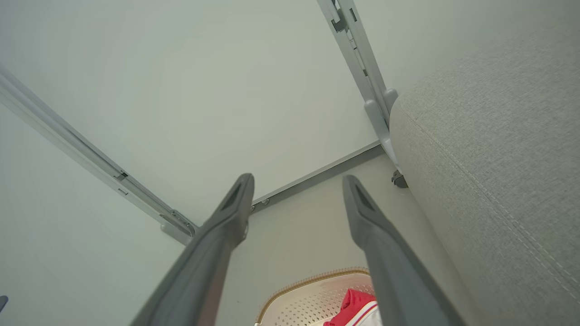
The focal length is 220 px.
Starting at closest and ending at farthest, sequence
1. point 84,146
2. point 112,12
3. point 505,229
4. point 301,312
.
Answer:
point 505,229 < point 301,312 < point 112,12 < point 84,146

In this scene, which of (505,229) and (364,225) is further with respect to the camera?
(505,229)

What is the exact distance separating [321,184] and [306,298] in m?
0.51

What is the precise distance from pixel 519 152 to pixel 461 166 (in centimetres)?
5.8

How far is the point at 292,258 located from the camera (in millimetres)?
745

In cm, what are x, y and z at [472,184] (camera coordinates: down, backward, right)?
(2.6, -25.1, 21.1)

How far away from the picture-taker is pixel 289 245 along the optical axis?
798 mm

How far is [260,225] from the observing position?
3.194ft

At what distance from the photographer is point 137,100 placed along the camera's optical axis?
2.485 feet

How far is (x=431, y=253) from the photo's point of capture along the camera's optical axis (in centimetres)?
51.8

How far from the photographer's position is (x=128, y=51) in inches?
26.39

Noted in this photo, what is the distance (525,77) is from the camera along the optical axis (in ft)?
0.88

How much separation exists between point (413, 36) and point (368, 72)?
0.15m

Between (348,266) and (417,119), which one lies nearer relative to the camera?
(417,119)

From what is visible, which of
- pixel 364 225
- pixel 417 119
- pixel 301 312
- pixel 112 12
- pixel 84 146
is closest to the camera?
pixel 364 225

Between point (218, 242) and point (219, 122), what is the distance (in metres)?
0.78

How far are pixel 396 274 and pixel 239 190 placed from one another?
66 millimetres

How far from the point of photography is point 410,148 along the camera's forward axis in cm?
39.2

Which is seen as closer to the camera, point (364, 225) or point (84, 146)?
point (364, 225)

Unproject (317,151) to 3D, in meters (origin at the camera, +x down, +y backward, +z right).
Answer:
(-0.042, -0.852, 0.110)

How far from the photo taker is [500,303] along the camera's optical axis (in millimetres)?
220

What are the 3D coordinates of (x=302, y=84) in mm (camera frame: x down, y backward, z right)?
(-250, -718, 43)

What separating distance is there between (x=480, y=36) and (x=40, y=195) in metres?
1.37
